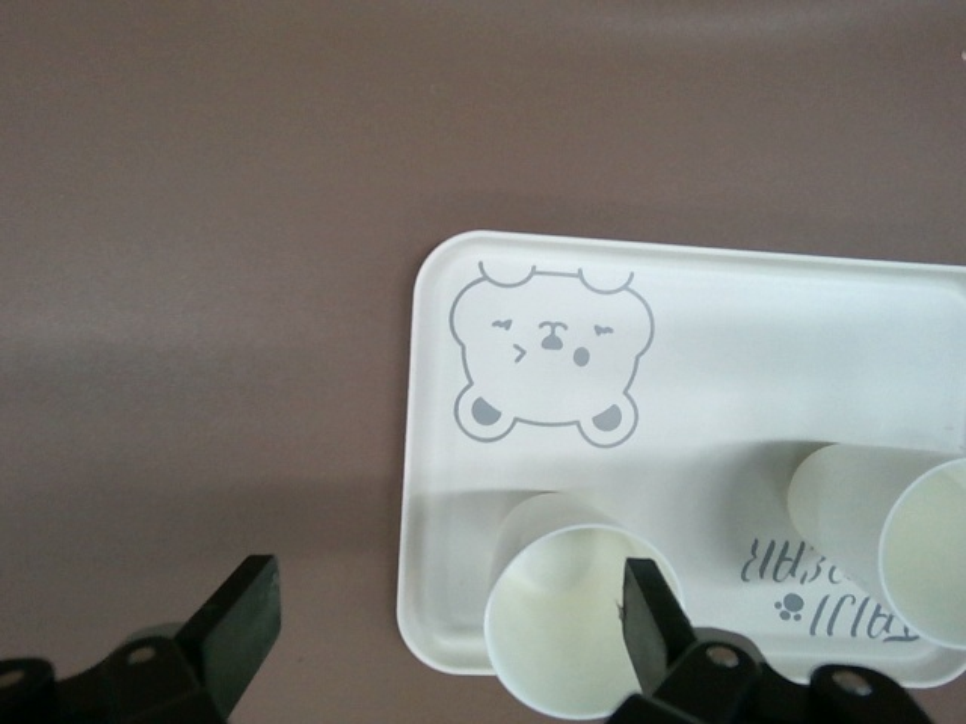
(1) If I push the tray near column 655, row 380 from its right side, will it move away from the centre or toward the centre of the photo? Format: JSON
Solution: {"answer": "toward the centre"}
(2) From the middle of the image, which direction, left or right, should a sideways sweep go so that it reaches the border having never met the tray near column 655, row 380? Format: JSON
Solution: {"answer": "left"}
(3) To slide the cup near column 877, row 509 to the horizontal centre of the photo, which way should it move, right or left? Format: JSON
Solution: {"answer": "left"}
